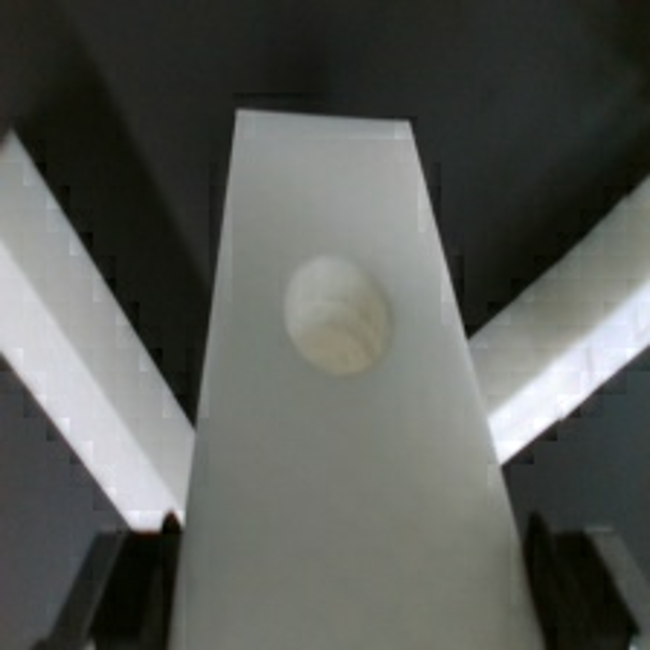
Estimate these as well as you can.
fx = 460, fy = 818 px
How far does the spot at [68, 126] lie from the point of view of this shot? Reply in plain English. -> About 16.6 centimetres.
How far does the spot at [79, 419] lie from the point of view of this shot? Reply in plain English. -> About 17.8 centimetres.
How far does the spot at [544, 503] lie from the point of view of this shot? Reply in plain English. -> About 27.1 centimetres.
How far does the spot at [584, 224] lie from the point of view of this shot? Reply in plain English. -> About 21.2 centimetres.
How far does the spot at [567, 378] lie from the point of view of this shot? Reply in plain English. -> About 20.0 centimetres.
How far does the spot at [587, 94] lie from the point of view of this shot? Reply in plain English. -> About 19.0 centimetres.
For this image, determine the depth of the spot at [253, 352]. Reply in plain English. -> It's 8.6 centimetres away.
